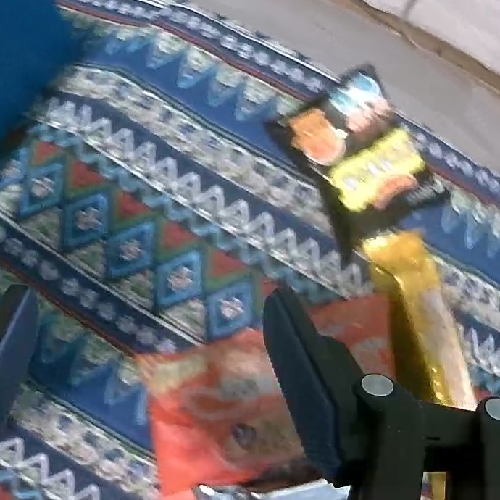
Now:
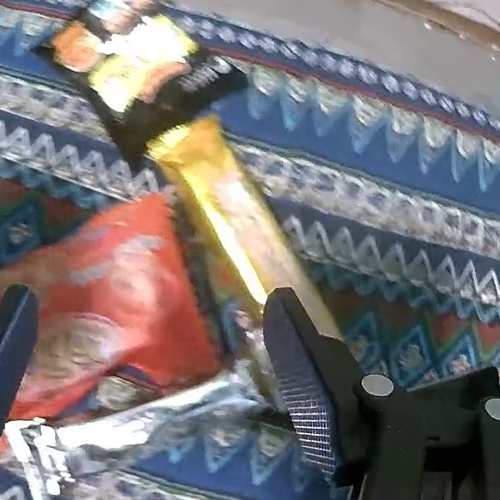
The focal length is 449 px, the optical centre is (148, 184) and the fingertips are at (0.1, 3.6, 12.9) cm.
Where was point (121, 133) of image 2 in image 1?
[347, 231]
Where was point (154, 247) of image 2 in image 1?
[380, 348]
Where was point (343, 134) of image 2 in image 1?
out of view
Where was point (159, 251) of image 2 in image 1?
[383, 352]
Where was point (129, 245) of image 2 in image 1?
[362, 344]
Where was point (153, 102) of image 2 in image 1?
[383, 209]
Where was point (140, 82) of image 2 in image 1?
[374, 189]
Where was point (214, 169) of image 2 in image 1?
[419, 279]
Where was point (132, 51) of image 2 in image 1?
[369, 156]
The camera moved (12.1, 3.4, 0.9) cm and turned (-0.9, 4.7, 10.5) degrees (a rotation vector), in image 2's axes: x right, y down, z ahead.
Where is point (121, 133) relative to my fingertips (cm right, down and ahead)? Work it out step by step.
In image 1: (347, 231)
Lens distortion: too large to triangulate
Depth ≈ 26.1 cm
Right of the camera = (x - centre x) · depth / focal length = (121 - 148) · 26.1 / 449 = -1.6 cm
Down from the camera = (y - centre y) · depth / focal length = (133 - 184) · 26.1 / 449 = -3.0 cm
From the fingertips = (right, down, depth) - fingertips = (-1.6, -3.0, 26.1) - (0.1, 3.6, 12.9) = (-1.7, -6.6, 13.2) cm
Would the fingertips close on that exact spot? no
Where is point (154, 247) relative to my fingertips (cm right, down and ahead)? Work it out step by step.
In image 1: (380, 348)
Lens distortion: too large to triangulate
Depth ≈ 21.5 cm
Right of the camera = (x - centre x) · depth / focal length = (154 - 148) · 21.5 / 449 = 0.3 cm
Down from the camera = (y - centre y) · depth / focal length = (247 - 184) · 21.5 / 449 = 3.0 cm
From the fingertips = (right, down, depth) - fingertips = (0.3, 3.0, 21.5) - (0.1, 3.6, 12.9) = (0.2, -0.6, 8.6) cm
Would the fingertips close on that exact spot? no
